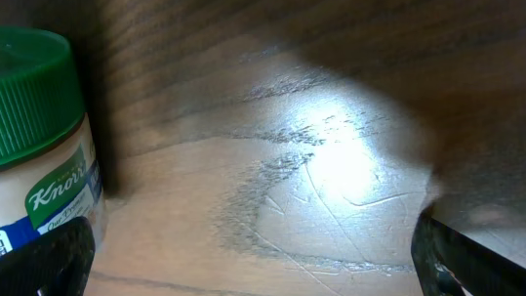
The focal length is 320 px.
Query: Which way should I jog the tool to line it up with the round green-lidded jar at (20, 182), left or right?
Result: left
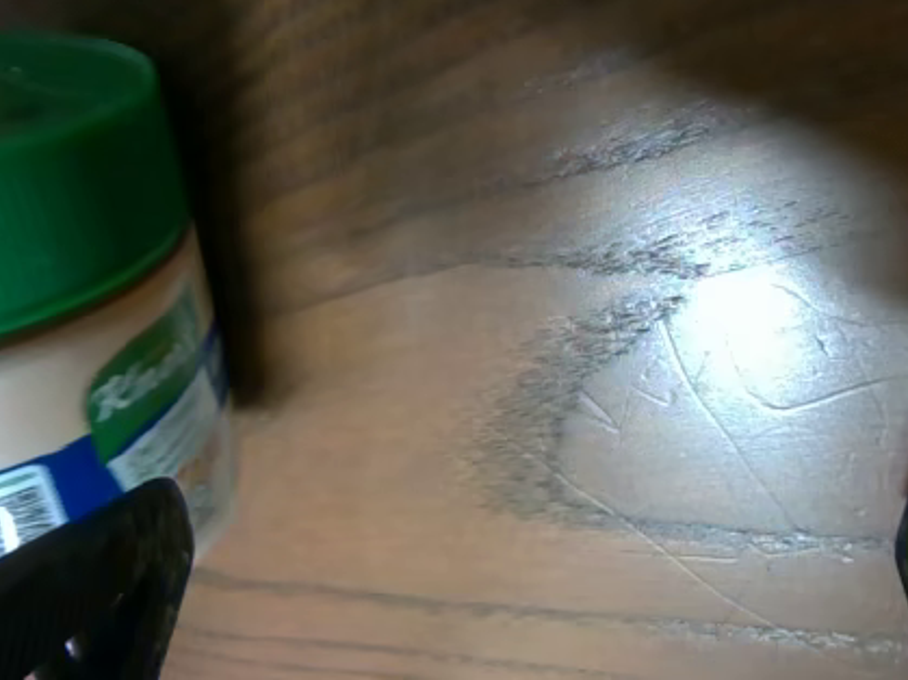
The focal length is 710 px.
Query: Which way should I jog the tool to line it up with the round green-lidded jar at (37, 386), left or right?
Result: left
